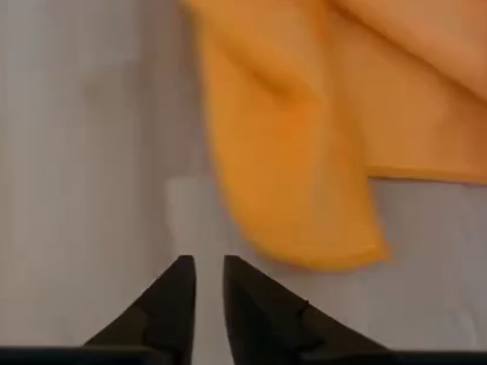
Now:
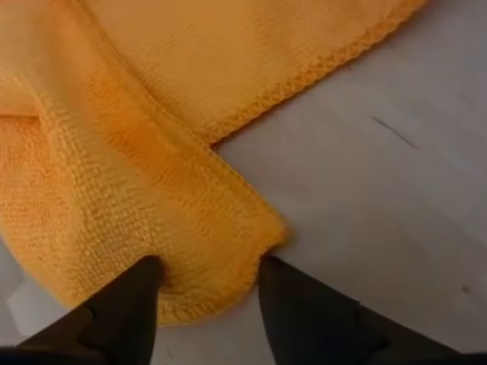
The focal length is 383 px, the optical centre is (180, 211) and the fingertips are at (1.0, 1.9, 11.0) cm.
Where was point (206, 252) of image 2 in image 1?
[339, 238]
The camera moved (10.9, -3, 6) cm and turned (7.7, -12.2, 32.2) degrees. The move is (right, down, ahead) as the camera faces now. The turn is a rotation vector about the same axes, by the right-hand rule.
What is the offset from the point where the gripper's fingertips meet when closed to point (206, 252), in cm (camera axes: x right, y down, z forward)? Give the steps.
Match in image 1: (339, 238)
Lens distortion: small
With the camera's turn undone = (339, 238) rotated by (-7.7, 12.2, -32.2) degrees = (445, 169)
Disparity in x = 445 - 206 = 239 px
Pixels from centre = 445 - 180 = 265 px
Depth = (focal length * move right - pixels from centre * move ahead) / disparity = (383 * 10.9 - 265 * 6) / 239 = (4174.7 - 1590) / 239 = 2584.7 / 239 = 10.8 cm
Right of the camera = (x - centre x) * depth / focal length = (206 - 180) * 10.8 / 383 = 0.7 cm
Down from the camera = (y - centre y) * depth / focal length = (252 - 211) * 10.8 / 383 = 1.2 cm
Offset = (right, down, depth) - fingertips = (0.7, 1.2, 10.8) - (1.0, 1.9, 11.0) = (-0.3, -0.7, -0.2) cm
Between the fingers? yes
